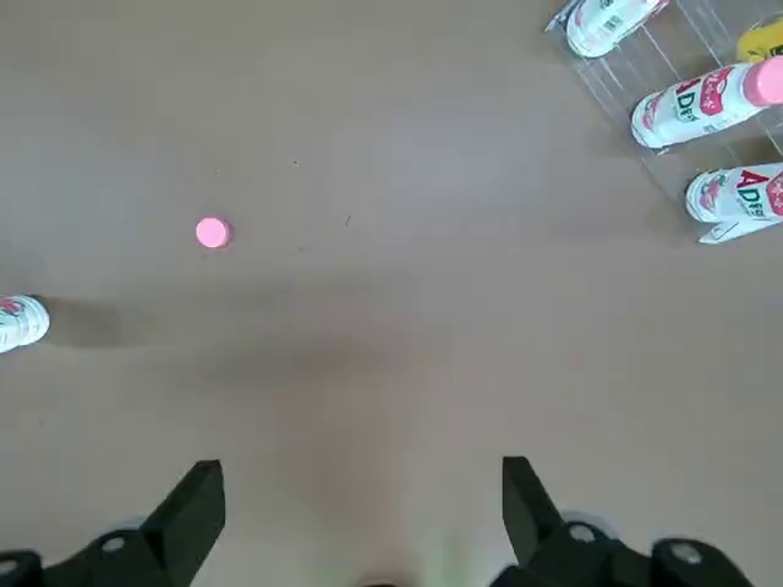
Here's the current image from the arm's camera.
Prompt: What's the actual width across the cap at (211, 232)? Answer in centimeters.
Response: 4 centimeters

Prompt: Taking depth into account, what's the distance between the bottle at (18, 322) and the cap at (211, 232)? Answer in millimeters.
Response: 257 millimeters

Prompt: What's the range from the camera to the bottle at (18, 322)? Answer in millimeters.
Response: 582 millimeters

